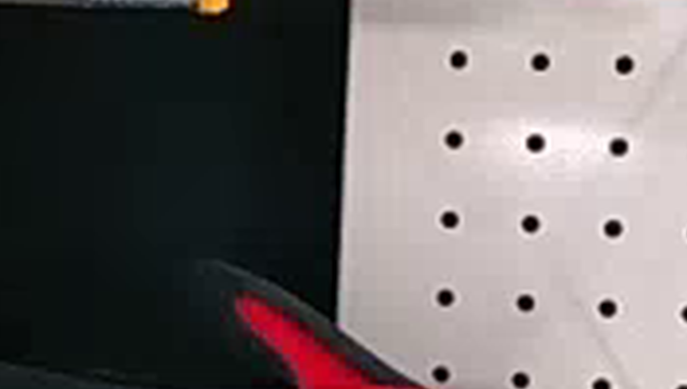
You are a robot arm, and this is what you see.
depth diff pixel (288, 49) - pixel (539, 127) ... 5.0 cm.
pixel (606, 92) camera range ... 30.7 cm.
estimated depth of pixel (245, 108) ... 36.4 cm.
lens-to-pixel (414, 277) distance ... 31.7 cm.
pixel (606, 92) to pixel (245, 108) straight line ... 14.7 cm.
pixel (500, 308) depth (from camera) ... 31.5 cm.
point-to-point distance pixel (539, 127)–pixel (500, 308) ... 6.7 cm.
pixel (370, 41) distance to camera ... 31.4 cm.
